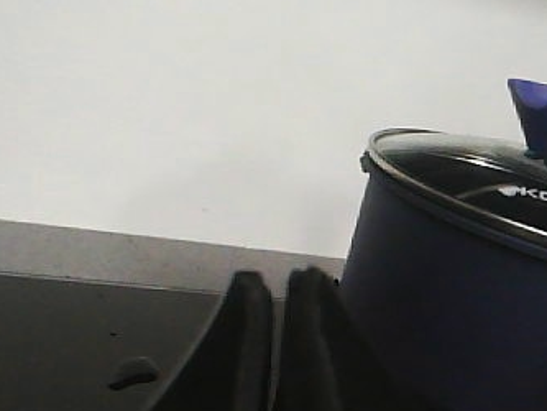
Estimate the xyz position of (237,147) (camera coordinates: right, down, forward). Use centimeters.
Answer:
(-2.7, -4.4, 61.1)

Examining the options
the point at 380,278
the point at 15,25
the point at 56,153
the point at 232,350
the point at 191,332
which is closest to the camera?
the point at 232,350

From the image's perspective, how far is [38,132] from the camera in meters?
0.567

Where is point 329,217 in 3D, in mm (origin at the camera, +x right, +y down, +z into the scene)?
(45, 10, 653)

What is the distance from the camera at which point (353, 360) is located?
0.089m

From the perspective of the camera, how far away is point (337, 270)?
64.3 cm

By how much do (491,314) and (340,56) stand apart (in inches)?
13.03

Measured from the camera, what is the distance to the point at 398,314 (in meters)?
0.345

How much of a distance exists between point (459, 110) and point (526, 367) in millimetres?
366

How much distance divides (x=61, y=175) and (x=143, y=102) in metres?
0.078

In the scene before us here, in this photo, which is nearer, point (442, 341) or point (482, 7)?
point (442, 341)

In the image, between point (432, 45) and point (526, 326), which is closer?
point (526, 326)

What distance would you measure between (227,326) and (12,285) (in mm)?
427

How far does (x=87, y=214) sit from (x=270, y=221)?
0.457 ft

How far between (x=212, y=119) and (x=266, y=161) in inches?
2.20

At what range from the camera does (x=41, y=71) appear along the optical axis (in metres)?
0.552

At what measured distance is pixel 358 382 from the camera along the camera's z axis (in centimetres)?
8.5

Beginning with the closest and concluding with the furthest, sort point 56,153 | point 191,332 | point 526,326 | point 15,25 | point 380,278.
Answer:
point 526,326 → point 380,278 → point 191,332 → point 15,25 → point 56,153

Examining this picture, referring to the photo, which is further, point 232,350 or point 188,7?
point 188,7

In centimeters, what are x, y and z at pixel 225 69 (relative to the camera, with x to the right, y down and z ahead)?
(-3.5, -9.9, 58.6)

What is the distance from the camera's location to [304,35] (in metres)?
0.593

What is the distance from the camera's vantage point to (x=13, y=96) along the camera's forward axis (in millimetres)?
554

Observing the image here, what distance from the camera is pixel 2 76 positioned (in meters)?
0.546
